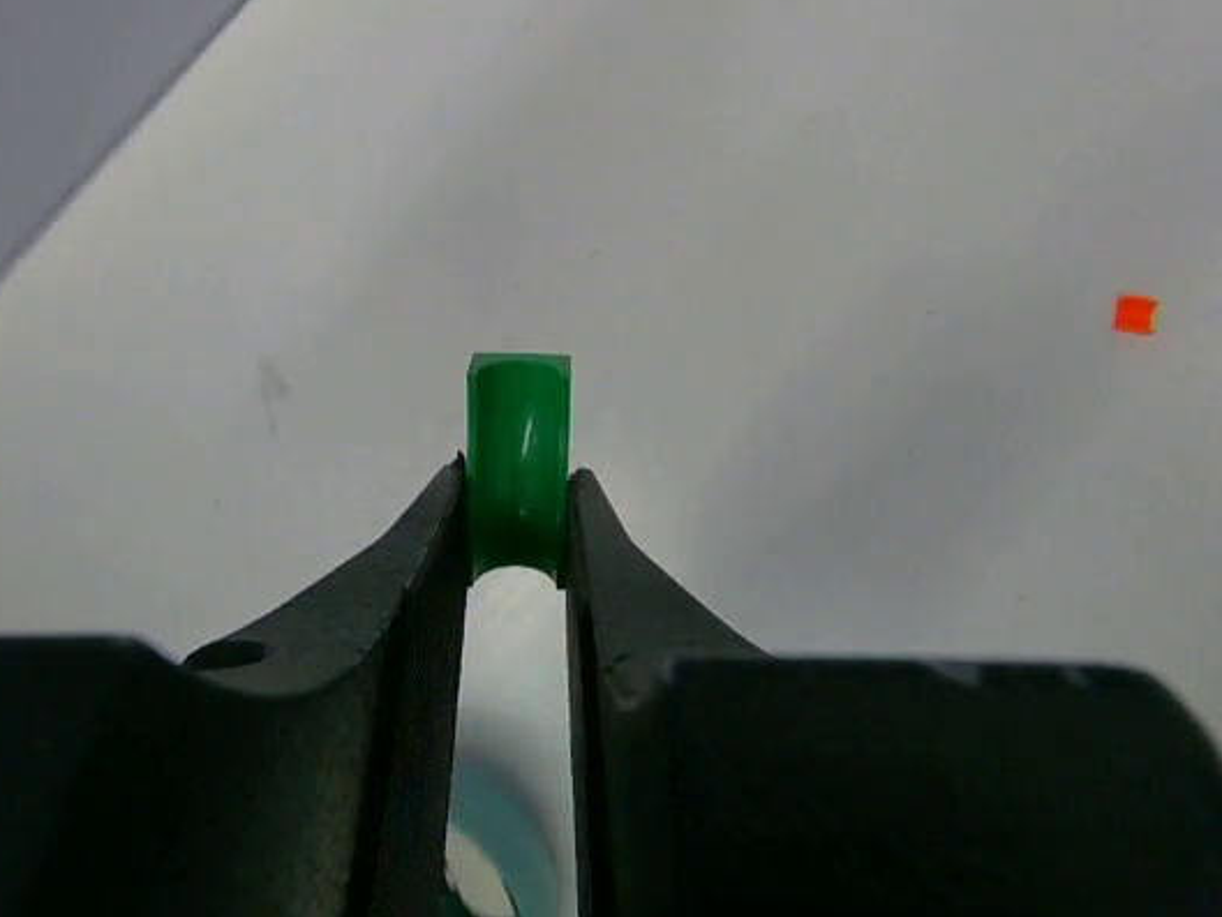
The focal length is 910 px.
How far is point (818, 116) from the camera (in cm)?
47.5
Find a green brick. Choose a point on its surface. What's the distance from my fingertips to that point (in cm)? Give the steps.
Where the fingertips would meet: at (517, 483), depth ~ 14.9 cm
Green brick: at (518, 440), depth ~ 14.1 cm
Ahead = object depth - fingertip depth = 14.1 - 14.9 = -0.8 cm
Right of the fingertips ~ 0.0 cm
Down from the fingertips ~ -0.8 cm
Straight-line distance = sqrt(ahead**2 + right**2 + down**2) = sqrt((-0.8)**2 + 0.0**2 + (-0.8)**2) = 1.1 cm
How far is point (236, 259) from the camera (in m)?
0.508
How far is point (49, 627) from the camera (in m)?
0.490
